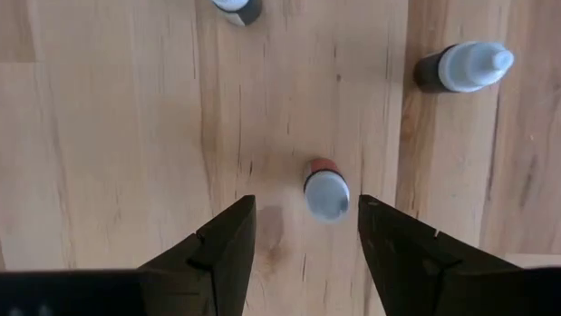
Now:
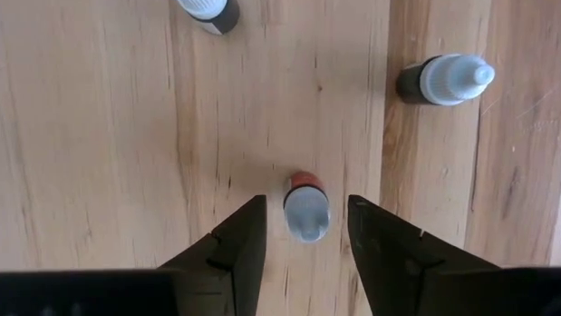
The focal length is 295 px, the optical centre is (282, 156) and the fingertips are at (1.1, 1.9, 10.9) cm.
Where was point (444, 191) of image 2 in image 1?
[461, 178]
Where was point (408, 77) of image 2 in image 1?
[426, 66]
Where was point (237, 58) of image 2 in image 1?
[260, 49]
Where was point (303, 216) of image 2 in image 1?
[322, 198]
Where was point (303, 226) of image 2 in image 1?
[322, 208]
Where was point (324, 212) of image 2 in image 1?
[343, 196]
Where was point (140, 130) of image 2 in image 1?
[166, 118]
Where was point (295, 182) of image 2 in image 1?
[315, 167]
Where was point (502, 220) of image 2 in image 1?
[520, 208]
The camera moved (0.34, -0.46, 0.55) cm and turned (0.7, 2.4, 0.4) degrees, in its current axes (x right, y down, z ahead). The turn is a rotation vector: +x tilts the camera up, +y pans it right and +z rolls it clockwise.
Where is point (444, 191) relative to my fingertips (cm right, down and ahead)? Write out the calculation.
In image 1: (461, 178)
Lens distortion: small
Without the rotation = (461, 178) rotated by (-0.7, -2.4, -0.4) degrees = (445, 180)
Shift in y = 180 - 191 = -11 px
Pixels from centre = 180 - 156 = 24 px
Depth = (focal length · move down - pixels from centre · move ahead) / shift = (295 · (-0.46) - 24 · 0.55) / (-11) = (-135.7 - 13.2) / (-11) = -148.9 / (-11) = 13.5 cm
Right of the camera = (x - centre x) · depth / focal length = (444 - 282) · 13.5 / 295 = 7.4 cm
Down from the camera = (y - centre y) · depth / focal length = (191 - 156) · 13.5 / 295 = 1.6 cm
From the fingertips = (right, down, depth) - fingertips = (7.4, 1.6, 13.5) - (1.1, 1.9, 10.9) = (6.3, -0.3, 2.6) cm
Is that point where the fingertips would close? no
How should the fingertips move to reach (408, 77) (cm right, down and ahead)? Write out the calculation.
In image 1: (426, 66)
Lens distortion: small
Without the rotation = (426, 66) rotated by (-0.7, -2.4, -0.4) degrees = (410, 71)
Shift in y = 71 - 77 = -6 px, too small to triangulate
Depth ≈ 12.2 cm
Right of the camera = (x - centre x) · depth / focal length = (408 - 282) · 12.2 / 295 = 5.2 cm
Down from the camera = (y - centre y) · depth / focal length = (77 - 156) · 12.2 / 295 = -3.3 cm
From the fingertips = (right, down, depth) - fingertips = (5.2, -3.3, 12.2) - (1.1, 1.9, 10.9) = (4.1, -5.2, 1.3) cm
Is that point where the fingertips would close? no
